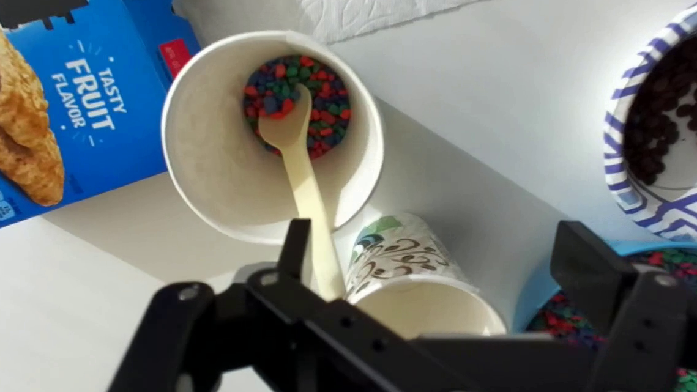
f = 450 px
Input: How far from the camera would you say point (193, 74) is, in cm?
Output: Point (193, 74) sits about 17.3 cm away.
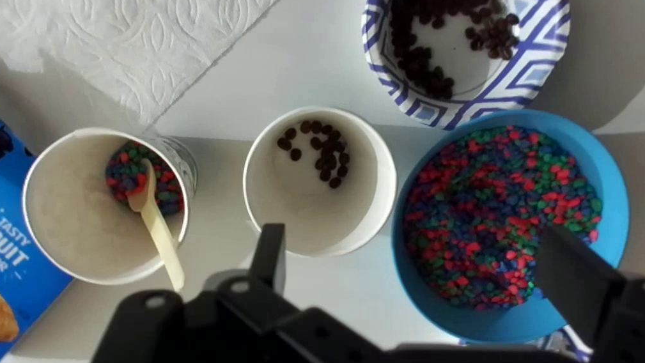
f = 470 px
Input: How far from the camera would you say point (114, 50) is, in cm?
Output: Point (114, 50) sits about 35.0 cm away.
